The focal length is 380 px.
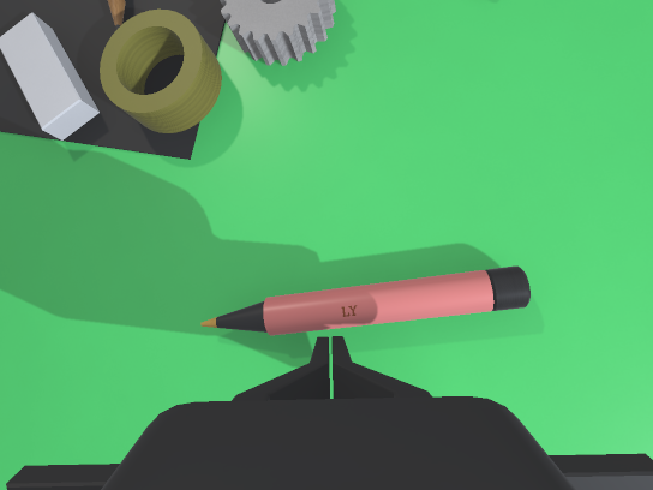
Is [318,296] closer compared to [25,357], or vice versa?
[318,296]

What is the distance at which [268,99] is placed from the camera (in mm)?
173

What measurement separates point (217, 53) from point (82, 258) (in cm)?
11.7

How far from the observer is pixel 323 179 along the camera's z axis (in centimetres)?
16.2

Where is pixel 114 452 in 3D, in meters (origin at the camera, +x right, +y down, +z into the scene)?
(-0.091, 0.089, 0.158)

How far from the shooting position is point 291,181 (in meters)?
0.165

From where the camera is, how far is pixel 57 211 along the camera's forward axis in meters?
0.182

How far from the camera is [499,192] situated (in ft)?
0.490

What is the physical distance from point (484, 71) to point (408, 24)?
4.0 cm

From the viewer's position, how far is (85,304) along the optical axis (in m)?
0.172

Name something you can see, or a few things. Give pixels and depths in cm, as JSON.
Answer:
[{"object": "gear", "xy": [282, 19], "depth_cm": 15.9}, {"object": "block", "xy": [47, 77], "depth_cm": 17.9}, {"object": "marker", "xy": [383, 303], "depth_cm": 13.5}]

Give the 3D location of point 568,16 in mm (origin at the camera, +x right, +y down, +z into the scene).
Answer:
(99, -94, 156)

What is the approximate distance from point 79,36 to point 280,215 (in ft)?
0.482

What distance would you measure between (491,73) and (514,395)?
0.420 feet

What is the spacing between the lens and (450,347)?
0.143m

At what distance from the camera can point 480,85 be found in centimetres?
15.8

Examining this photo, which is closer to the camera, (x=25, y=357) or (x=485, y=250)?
(x=485, y=250)
